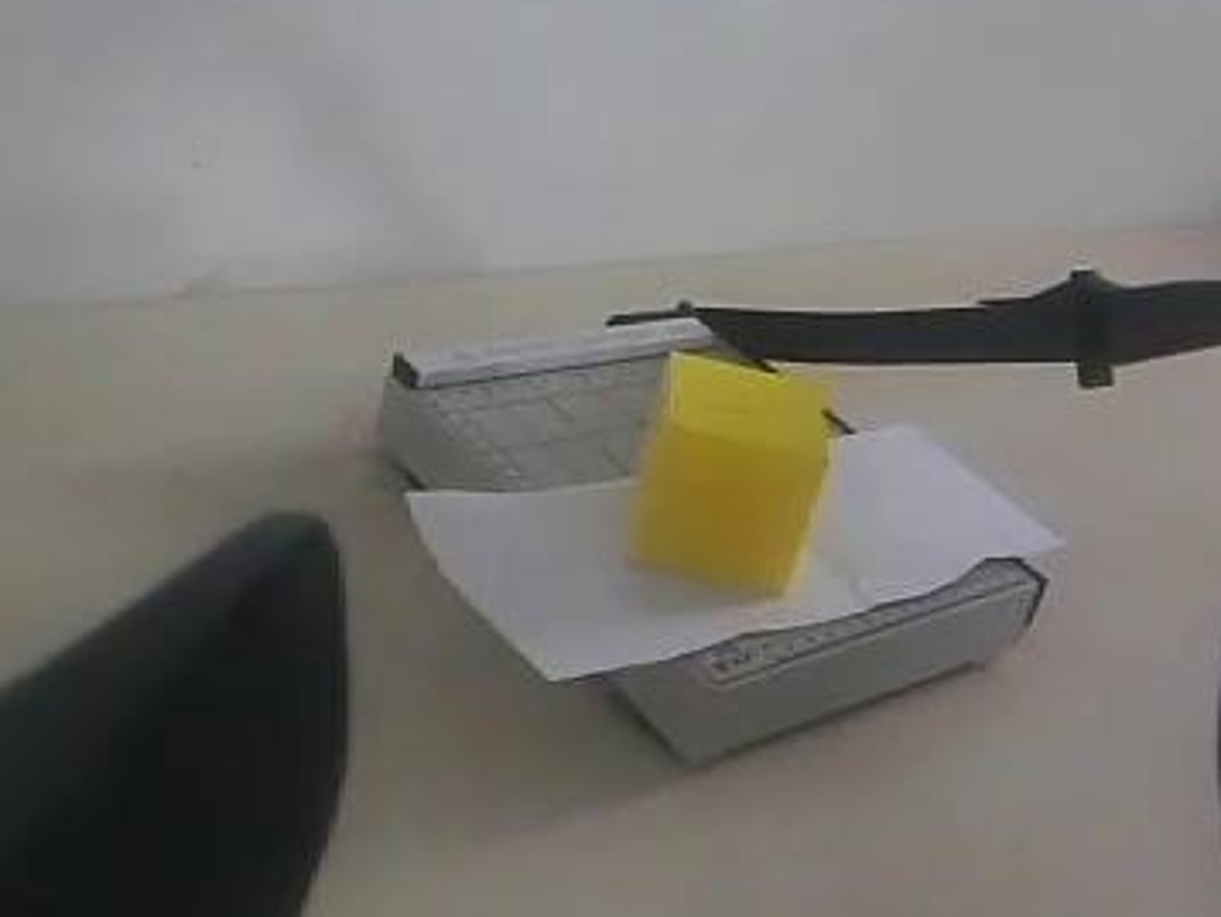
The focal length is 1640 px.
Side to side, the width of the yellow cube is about 7 centimeters.
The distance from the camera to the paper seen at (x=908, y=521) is 69 centimeters.
